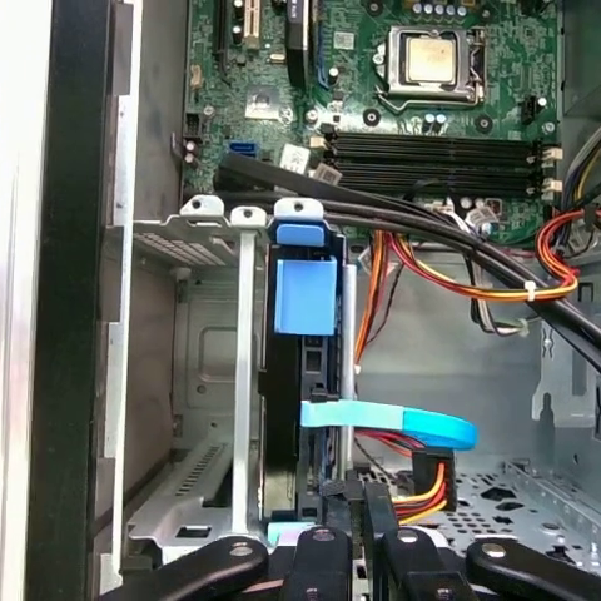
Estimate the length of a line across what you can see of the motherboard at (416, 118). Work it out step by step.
Physical size ≈ 24.4 cm
Endpoints: (185, 114), (557, 121)
Size in the image = √((557 - 185)² + (121 - 114)²) = 372 px
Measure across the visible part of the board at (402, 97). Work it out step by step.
Physical size ≈ 24.6 cm
Endpoints: (185, 97), (556, 97)
Size in the image = 556 - 185 = 371 px
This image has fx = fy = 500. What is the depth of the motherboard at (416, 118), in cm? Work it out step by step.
Depth = focal length · physical size / size in the image = 500 · 24.4 / 372 = 32.8 cm
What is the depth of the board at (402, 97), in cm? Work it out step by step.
Depth = focal length · physical size / size in the image = 500 · 24.6 / 371 = 33.2 cm
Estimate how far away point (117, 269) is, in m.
0.165
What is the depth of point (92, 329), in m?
0.155
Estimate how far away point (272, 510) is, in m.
0.176
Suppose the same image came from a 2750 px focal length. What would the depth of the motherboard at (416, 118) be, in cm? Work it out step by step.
Depth = focal length · physical size / size in the image = 2750 · 24.4 / 372 = 180.4 cm
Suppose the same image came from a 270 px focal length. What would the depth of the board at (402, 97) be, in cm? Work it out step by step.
Depth = focal length · physical size / size in the image = 270 · 24.6 / 371 = 17.9 cm
